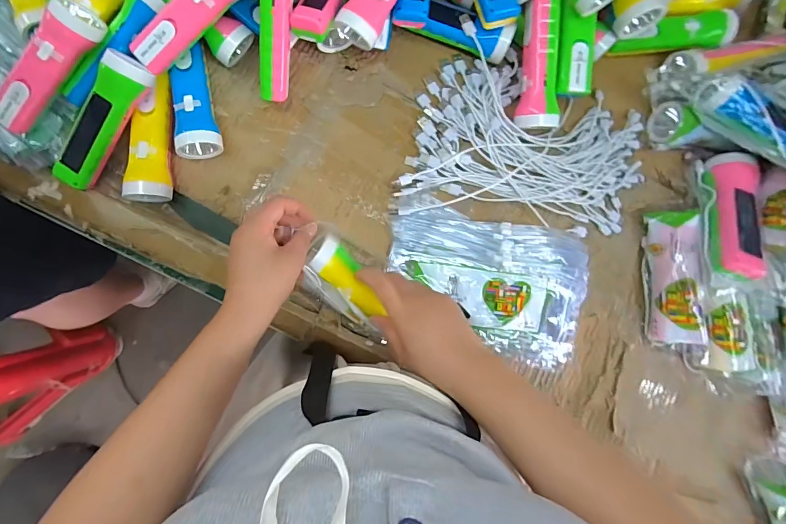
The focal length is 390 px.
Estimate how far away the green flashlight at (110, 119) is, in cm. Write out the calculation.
Edge pixels: (133, 58), (74, 188)
True size ≈ 16.2 cm
Apparent size = √((133 − 74)² + (188 − 58)²) = 143 px
Distance from the camera = focal length × true size / apparent size = 390 × 16.2 / 143 = 44.2 cm
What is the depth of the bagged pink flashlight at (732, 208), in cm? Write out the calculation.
Edge pixels: (730, 152), (736, 276)
True size ≈ 15.1 cm
Apparent size = √((736 − 730)² + (276 − 152)²) = 124 px
Distance from the camera = focal length × true size / apparent size = 390 × 15.1 / 124 = 47.5 cm
